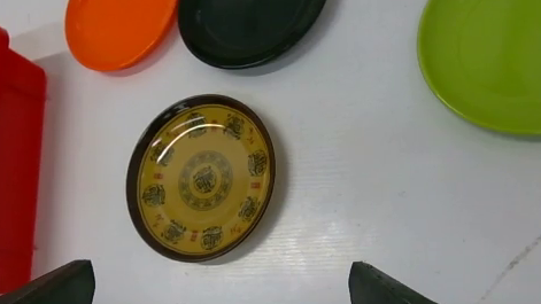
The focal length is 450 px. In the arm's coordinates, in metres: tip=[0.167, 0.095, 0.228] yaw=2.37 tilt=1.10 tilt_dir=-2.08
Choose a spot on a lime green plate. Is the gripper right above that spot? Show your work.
Lime green plate: at (505, 38)
Spot straight below the gripper: (361, 283)
Gap right in the picture ~ 0.111 m
Gap up in the picture ~ 0.173 m
Picture right, in the arm's axes = (cos(yaw), sin(yaw)) = (cos(2.37), sin(2.37)) = (-0.717, 0.697)
Picture up, in the arm's axes = (-sin(yaw), cos(yaw)) = (-0.697, -0.717)
Move = gap right * picture right + gap up * picture up = 0.111 * (-0.717, 0.697) + 0.173 * (-0.697, -0.717) = (-0.200, -0.047) m
Target = tip + move = (0.167, 0.095) + (-0.200, -0.047) = (-0.033, 0.048) m
Length of the move = sqrt((-0.200)**2 + (-0.047)**2) = 0.205 m
Lined up (within 0.02 m)? 0.205 >= 0.02, so no
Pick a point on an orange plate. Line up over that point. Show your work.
Orange plate: at (123, 1)
Spot straight below the gripper: (361, 283)
Gap right in the picture ~ -0.236 m
Gap up in the picture ~ 0.301 m
Picture right, in the arm's axes = (cos(yaw), sin(yaw)) = (cos(2.37), sin(2.37)) = (-0.717, 0.697)
Picture up, in the arm's axes = (-sin(yaw), cos(yaw)) = (-0.697, -0.717)
Move = gap right * picture right + gap up * picture up = -0.236 * (-0.717, 0.697) + 0.301 * (-0.697, -0.717) = (-0.041, -0.380) m
Target = tip + move = (0.167, 0.095) + (-0.041, -0.380) = (0.126, -0.285) m
Length of the move = sqrt((-0.041)**2 + (-0.380)**2) = 0.382 m
Lined up to begin with (within 0.02 m)? 0.382 >= 0.02, so no
